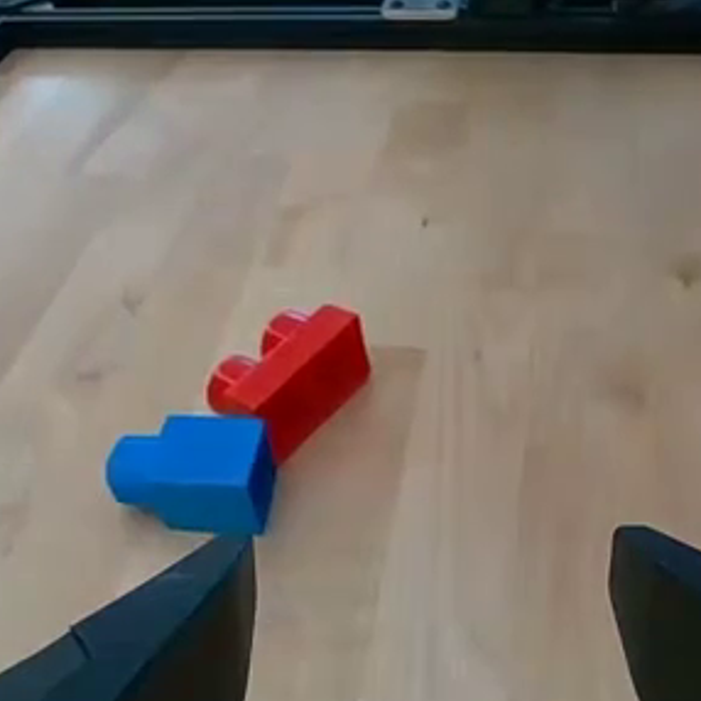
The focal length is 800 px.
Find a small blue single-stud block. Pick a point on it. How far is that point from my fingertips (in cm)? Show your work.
Where the fingertips would meet: at (430, 581), depth ≈ 11.0 cm
Small blue single-stud block: at (189, 471), depth ≈ 28.0 cm
Forward = object depth - fingertip depth = 28.0 - 11.0 = 17.0 cm
Right of the fingertips ≈ -6.9 cm
Down from the fingertips ≈ -0.9 cm
Total distance = √(forward² + right² + down²) = √(17.0² + (-6.9)² + (-0.9)²) = 18.4 cm
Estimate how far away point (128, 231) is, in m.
0.432
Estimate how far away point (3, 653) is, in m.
0.277
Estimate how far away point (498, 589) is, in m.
0.277
